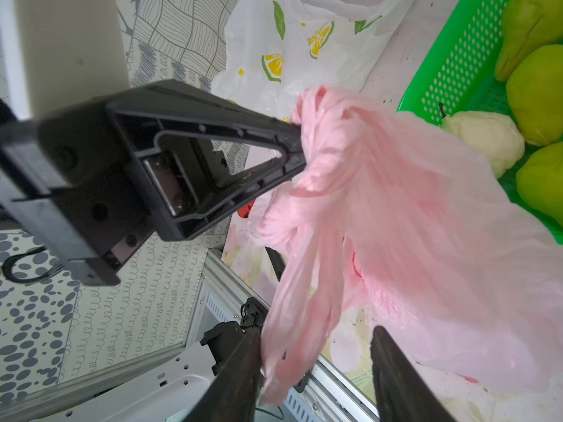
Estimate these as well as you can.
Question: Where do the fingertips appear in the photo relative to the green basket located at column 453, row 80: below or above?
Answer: below

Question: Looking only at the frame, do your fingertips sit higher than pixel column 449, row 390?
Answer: yes

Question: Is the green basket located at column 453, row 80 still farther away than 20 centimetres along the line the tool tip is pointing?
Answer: yes

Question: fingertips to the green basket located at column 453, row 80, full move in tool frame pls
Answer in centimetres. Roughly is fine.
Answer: 17 centimetres to the right / 9 centimetres up / 26 centimetres forward

